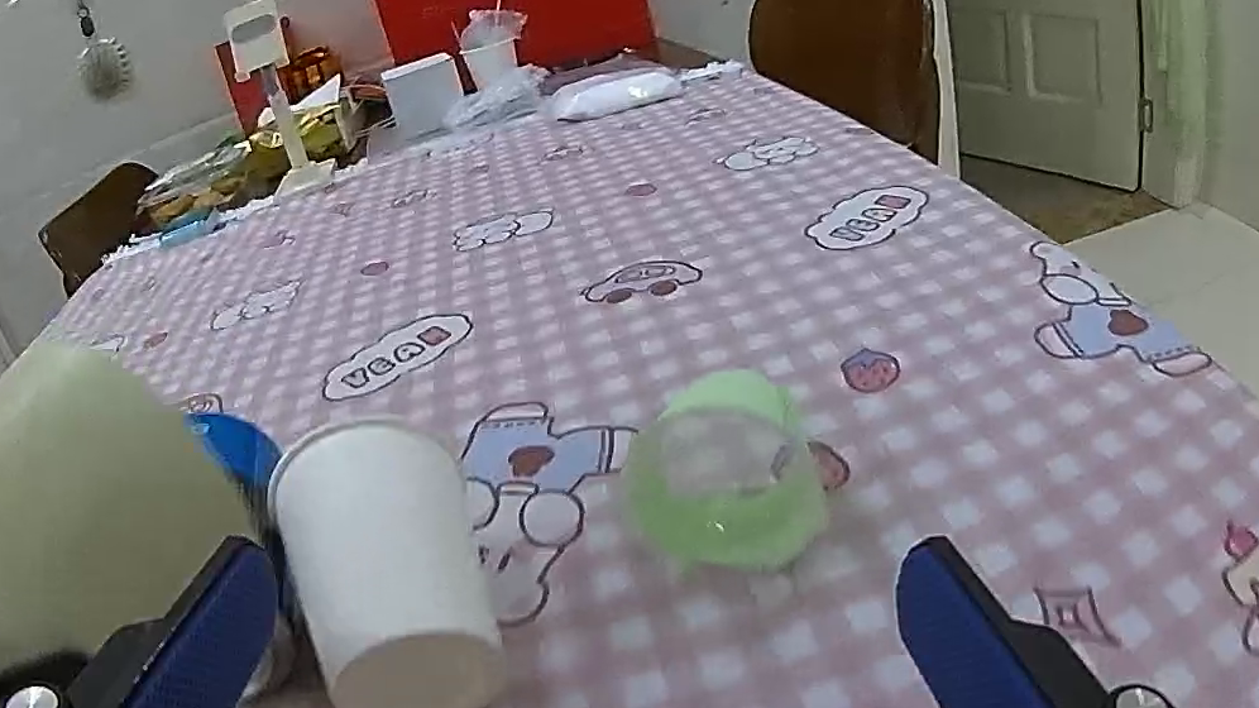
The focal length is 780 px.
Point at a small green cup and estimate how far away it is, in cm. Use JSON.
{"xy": [722, 489], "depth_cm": 27.8}
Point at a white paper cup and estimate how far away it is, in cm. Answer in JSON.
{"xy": [387, 565], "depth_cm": 21.3}
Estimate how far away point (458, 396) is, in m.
0.395
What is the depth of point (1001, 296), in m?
0.351
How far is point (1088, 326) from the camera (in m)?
0.311
